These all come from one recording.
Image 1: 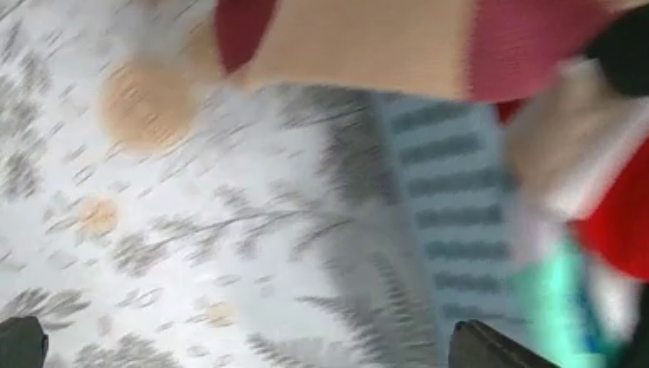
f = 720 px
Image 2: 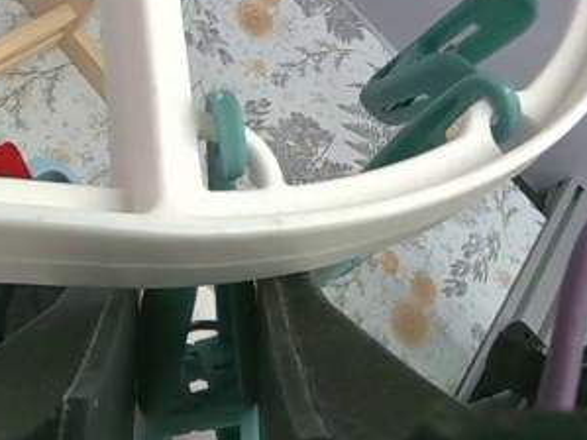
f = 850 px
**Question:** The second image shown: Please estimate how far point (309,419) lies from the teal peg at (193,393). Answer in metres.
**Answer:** 0.054 meters.

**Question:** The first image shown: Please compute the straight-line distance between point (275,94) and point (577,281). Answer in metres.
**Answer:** 0.151 meters.

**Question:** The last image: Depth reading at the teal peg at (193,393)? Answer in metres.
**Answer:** 0.125 meters.

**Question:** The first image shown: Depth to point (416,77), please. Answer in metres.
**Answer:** 0.213 meters.

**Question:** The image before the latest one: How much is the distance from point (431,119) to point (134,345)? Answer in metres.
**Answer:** 0.154 meters.

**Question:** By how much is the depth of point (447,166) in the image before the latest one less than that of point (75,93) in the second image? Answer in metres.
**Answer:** 0.333 meters.

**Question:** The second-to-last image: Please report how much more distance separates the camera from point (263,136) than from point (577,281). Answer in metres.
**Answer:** 0.053 meters.

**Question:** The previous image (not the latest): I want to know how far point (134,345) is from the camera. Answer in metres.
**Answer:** 0.288 meters.

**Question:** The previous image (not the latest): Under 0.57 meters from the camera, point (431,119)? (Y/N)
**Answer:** Y.

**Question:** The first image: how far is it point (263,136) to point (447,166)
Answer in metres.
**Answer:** 0.082 meters.

